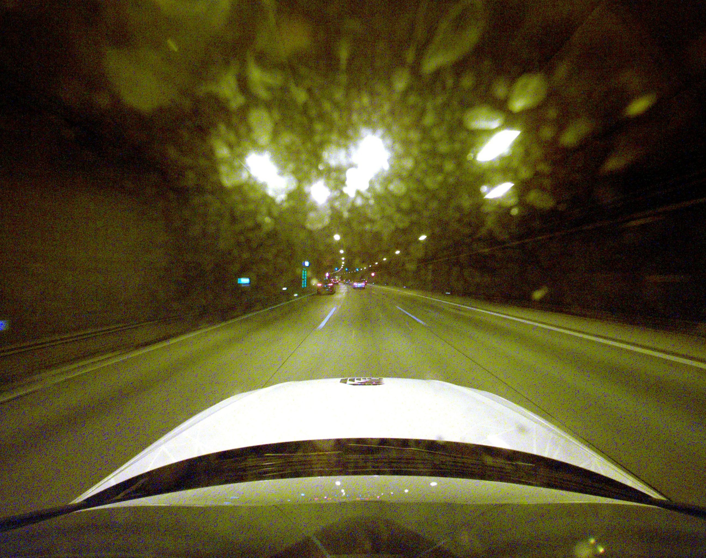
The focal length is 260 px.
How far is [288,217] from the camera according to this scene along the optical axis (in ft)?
50.8

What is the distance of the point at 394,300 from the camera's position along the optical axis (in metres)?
18.6

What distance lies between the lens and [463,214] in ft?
45.8

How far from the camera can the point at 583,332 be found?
7166mm

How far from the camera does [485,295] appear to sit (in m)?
19.8

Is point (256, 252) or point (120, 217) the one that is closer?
point (120, 217)

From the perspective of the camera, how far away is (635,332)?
7085mm

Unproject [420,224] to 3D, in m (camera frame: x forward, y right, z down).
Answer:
(16.69, 3.96, -3.30)

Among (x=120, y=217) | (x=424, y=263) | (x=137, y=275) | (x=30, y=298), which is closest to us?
(x=30, y=298)

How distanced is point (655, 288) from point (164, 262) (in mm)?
16069

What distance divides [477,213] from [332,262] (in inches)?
1799

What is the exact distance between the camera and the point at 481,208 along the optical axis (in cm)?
1235

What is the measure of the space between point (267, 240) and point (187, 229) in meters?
8.82

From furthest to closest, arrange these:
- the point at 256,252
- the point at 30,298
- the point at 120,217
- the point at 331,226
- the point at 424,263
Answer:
1. the point at 424,263
2. the point at 331,226
3. the point at 256,252
4. the point at 120,217
5. the point at 30,298

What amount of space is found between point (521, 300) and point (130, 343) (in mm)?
17600

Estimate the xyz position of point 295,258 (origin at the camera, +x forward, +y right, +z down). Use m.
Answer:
(28.44, -6.69, -1.97)

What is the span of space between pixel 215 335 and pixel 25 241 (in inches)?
162

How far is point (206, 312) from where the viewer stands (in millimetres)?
11388

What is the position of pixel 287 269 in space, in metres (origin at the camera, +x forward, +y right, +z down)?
(24.89, -6.64, -0.77)

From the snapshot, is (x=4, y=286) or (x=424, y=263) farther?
(x=424, y=263)

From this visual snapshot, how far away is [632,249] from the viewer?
367 inches

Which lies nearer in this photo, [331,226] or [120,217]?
[120,217]

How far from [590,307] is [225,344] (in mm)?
13595
